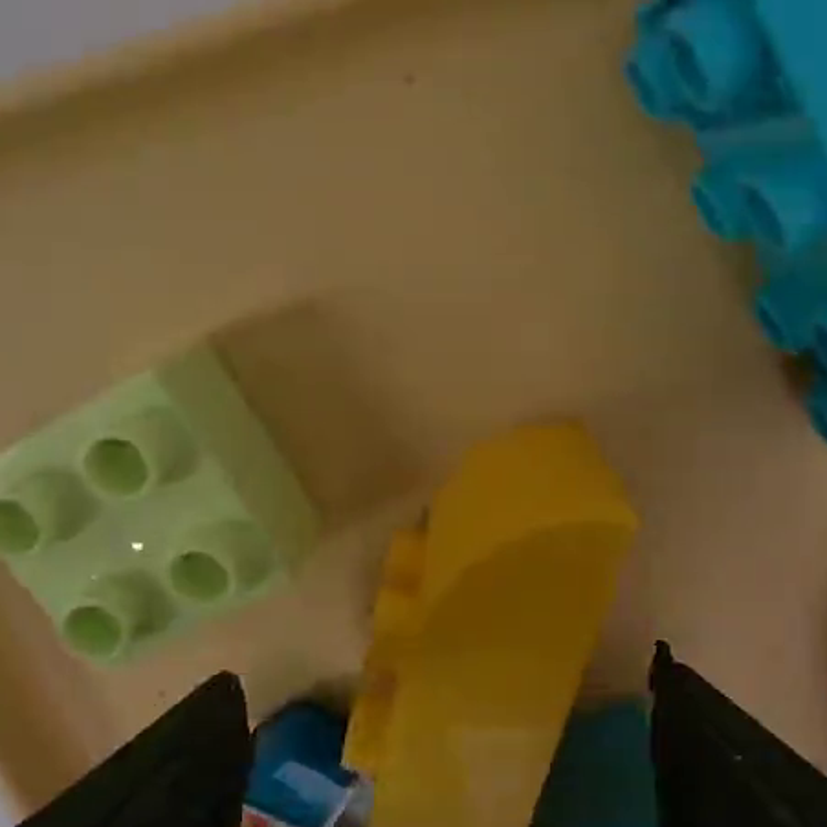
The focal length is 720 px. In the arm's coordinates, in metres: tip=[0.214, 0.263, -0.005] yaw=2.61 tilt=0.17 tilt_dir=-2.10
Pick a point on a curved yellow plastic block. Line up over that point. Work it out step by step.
Curved yellow plastic block: pixel (516, 626)
Spot straight below the gripper: (452, 706)
Error right in the image ≈ 0.007 m
Error up in the image ≈ 0.017 m
Image right, in the arm's axes = (cos(yaw), sin(yaw)) = (cos(2.61), sin(2.61)) = (-0.862, 0.507)
Image up, in the arm's axes = (-sin(yaw), cos(yaw)) = (-0.507, -0.862)
Move = error right * image right + error up * image up = 0.007 * (-0.862, 0.507) + 0.017 * (-0.507, -0.862) = (-0.015, -0.011) m
New position = tip + move = (0.214, 0.263) + (-0.015, -0.011) = (0.199, 0.252) m
Length of the move = sqrt((-0.015)^2 + (-0.011)^2) = 0.019 m
Lined up before moving (within 0.02 m)? 0.019 < 0.02, so yes
